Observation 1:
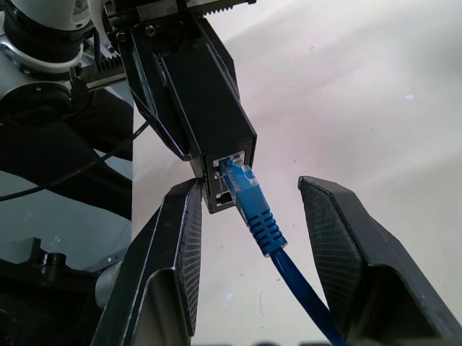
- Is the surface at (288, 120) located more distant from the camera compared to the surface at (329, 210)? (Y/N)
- Y
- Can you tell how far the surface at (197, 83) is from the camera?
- 100 mm
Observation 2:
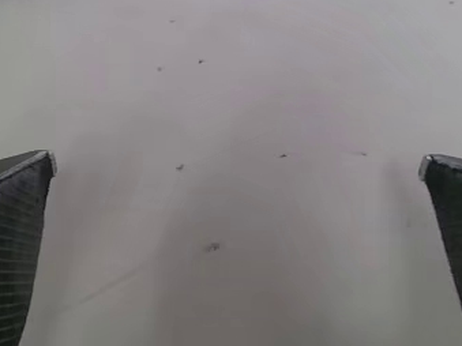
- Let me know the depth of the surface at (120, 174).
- 117 mm
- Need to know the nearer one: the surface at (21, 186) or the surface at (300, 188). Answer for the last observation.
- The surface at (21, 186)
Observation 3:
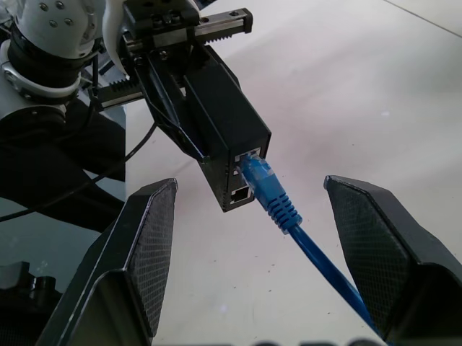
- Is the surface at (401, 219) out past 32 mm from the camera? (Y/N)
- Y
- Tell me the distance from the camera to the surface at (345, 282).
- 78 mm
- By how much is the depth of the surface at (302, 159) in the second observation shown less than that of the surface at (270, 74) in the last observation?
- 228 mm
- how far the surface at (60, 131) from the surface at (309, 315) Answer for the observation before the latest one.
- 67 mm
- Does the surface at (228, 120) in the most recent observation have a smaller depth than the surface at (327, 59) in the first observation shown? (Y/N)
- Y
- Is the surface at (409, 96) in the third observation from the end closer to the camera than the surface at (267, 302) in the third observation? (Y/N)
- N
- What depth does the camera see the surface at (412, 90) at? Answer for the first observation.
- 233 mm
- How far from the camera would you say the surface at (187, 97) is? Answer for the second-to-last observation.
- 127 mm
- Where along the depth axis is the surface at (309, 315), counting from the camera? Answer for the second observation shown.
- 103 mm
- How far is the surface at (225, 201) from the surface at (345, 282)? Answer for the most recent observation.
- 63 mm
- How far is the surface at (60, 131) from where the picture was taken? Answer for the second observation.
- 121 mm
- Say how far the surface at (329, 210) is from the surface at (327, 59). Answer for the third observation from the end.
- 260 mm
